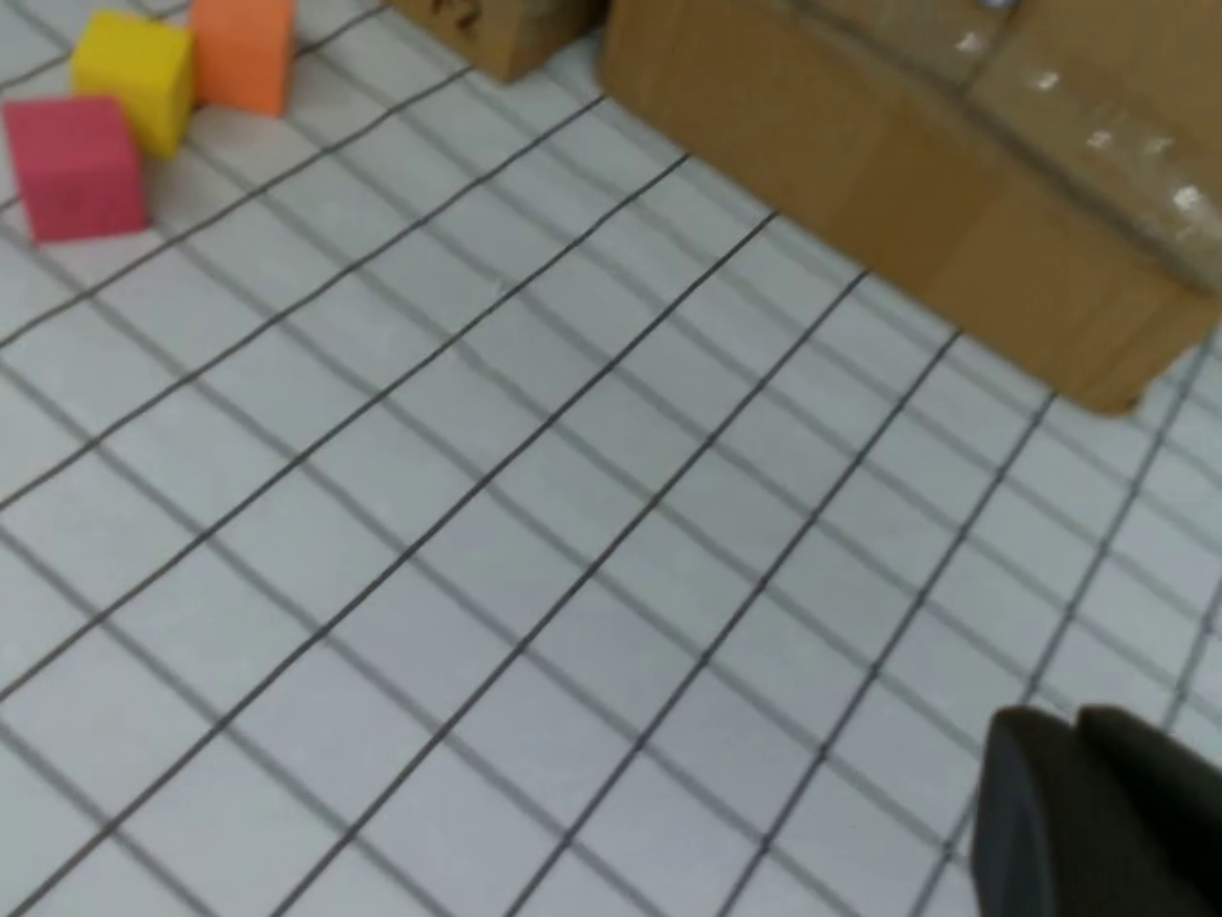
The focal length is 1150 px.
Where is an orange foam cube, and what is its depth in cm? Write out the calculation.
Location: (243, 37)
Edges: (195, 58), (291, 58)
Size in the image = 291 - 195 = 96 px
Real size: about 3.5 cm
Distance = focal length * real size / size in the image = 1150 * 3.5 / 96 = 41.9 cm
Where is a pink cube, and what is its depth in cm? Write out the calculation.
Location: (69, 144)
Edges: (66, 101), (84, 237)
Size in the image = sqrt((84 - 66)^2 + (237 - 101)^2) = 137 px
Real size: about 4.5 cm
Distance = focal length * real size / size in the image = 1150 * 4.5 / 137 = 37.8 cm
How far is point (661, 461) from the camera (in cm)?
42.6
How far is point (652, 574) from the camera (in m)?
0.398
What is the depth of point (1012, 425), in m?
0.488
